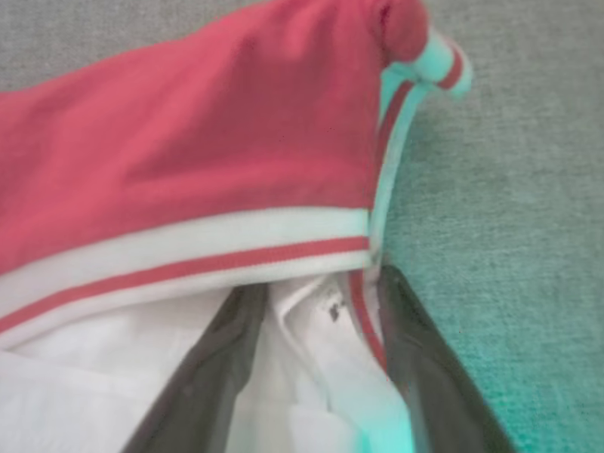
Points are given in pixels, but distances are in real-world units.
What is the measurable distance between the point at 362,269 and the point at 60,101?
0.09 m

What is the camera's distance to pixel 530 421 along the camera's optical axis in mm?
84

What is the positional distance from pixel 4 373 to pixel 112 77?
79 mm

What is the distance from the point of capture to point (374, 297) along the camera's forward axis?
0.303 ft

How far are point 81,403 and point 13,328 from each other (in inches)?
1.05

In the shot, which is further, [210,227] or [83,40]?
[83,40]

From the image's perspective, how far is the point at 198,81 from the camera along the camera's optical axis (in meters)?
0.08

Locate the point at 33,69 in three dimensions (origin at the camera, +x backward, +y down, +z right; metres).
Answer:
(-0.125, -0.051, -0.088)

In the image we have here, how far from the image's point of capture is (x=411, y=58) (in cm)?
8.1

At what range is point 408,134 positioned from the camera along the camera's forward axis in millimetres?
103

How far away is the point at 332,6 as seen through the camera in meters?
0.08

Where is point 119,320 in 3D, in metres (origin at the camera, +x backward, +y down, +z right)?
(-0.093, 0.024, -0.046)

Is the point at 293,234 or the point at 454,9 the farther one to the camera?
the point at 454,9

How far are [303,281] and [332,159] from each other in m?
0.03

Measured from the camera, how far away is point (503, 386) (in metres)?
0.09

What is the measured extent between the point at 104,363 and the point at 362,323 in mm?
65

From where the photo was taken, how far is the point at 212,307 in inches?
3.69

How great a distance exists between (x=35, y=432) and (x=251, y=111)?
92 millimetres

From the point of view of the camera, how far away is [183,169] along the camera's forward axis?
0.09 meters

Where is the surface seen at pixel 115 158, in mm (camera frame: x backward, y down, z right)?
(-89, -16, -43)

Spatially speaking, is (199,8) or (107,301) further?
(199,8)

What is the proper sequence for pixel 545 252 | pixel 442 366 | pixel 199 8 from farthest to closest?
pixel 199 8 → pixel 545 252 → pixel 442 366

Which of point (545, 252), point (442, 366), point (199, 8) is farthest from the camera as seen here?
point (199, 8)
